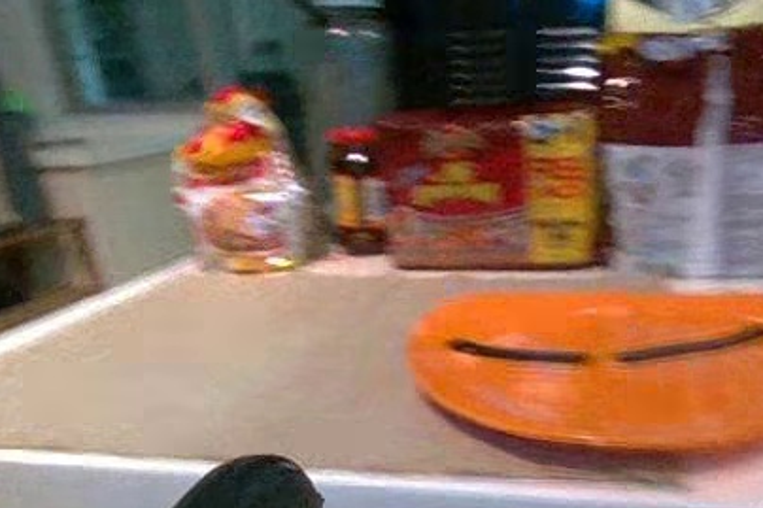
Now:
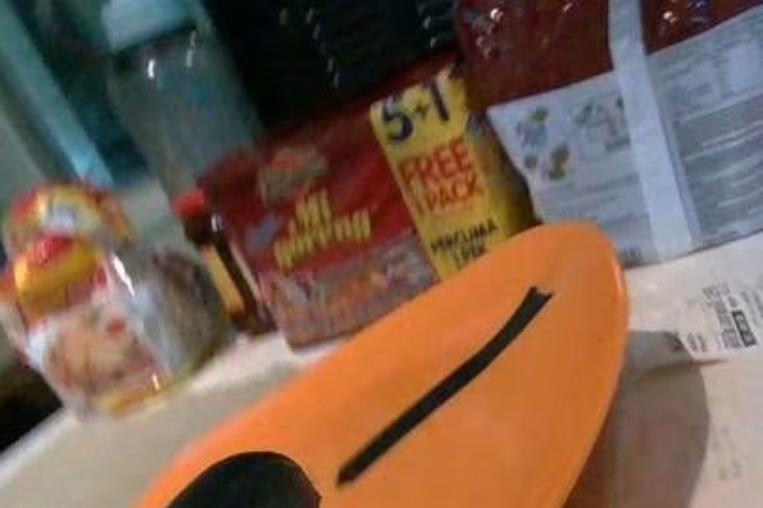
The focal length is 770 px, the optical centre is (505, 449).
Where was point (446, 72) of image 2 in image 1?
[586, 112]
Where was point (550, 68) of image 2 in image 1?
[660, 133]
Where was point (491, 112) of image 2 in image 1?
[611, 147]
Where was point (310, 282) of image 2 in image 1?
[434, 222]
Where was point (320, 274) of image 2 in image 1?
[445, 218]
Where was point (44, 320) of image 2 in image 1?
[210, 187]
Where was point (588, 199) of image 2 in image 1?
[655, 222]
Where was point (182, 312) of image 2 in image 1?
[308, 215]
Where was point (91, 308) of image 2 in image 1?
[246, 191]
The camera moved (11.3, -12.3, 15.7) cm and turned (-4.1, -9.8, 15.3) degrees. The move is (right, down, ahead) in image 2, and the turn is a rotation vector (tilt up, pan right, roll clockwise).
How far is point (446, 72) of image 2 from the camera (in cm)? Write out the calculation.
In image 1: (586, 112)
Lens distortion: small
Without the rotation = (586, 112) rotated by (4.1, 9.8, -15.3) degrees = (620, 7)
Parallax in x = 620 − 446 = 174 px
Pixels from centre = 620 − 505 = 115 px
Depth = (focal length × move right − pixels from centre × move ahead) ÷ parallax = (770 × 11.3 − 115 × 15.7) ÷ 174 = (8701 − 1805.5) ÷ 174 = 6895.5 ÷ 174 = 39.6 cm
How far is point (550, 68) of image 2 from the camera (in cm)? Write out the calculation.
In image 1: (660, 133)
Lens distortion: small
Without the rotation = (660, 133) rotated by (4.1, 9.8, -15.3) degrees = (704, 1)
Parallax in x = 704 − 550 = 154 px
Pixels from centre = 704 − 505 = 199 px
Depth = (focal length × move right − pixels from centre × move ahead) ÷ parallax = (770 × 11.3 − 199 × 15.7) ÷ 154 = (8701 − 3124.3) ÷ 154 = 5576.7 ÷ 154 = 36.2 cm
